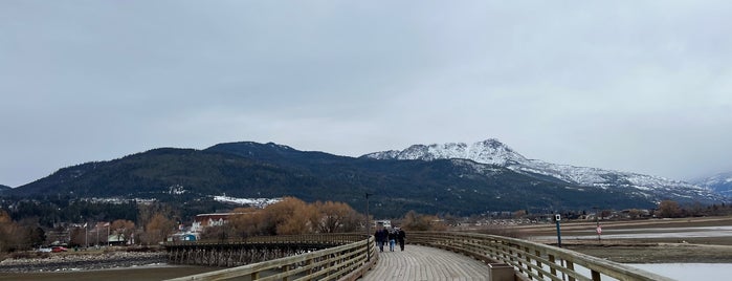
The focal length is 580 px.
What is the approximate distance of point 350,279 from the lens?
1462cm

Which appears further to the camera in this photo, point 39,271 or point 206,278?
point 39,271

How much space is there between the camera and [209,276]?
6375mm

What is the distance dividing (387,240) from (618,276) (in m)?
33.3

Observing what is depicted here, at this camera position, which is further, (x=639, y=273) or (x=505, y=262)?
(x=505, y=262)

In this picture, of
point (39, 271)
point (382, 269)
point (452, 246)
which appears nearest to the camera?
point (382, 269)

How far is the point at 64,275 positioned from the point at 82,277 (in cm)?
773

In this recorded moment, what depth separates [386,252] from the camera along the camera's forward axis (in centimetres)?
3262

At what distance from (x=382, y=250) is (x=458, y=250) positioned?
510 cm

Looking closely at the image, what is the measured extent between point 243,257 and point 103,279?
2033cm

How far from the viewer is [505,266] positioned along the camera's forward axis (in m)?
13.8

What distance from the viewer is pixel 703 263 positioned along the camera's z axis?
1345 inches

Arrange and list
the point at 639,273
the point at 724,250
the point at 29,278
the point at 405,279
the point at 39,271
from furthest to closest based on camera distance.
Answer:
1. the point at 39,271
2. the point at 29,278
3. the point at 724,250
4. the point at 405,279
5. the point at 639,273

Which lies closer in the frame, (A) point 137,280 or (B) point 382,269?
(B) point 382,269

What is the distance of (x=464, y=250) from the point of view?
27.6 meters

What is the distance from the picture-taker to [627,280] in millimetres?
5844

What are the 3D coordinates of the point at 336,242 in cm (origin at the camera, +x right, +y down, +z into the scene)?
(-215, 748, 4281)

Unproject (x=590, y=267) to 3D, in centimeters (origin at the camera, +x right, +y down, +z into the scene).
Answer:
(289, 164, 755)

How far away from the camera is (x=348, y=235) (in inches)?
1746

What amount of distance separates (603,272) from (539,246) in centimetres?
529

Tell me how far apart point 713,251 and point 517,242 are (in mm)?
32792

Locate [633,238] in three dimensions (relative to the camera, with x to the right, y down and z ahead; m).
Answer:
(28.42, 10.42, 62.22)

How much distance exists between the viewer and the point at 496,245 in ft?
64.5
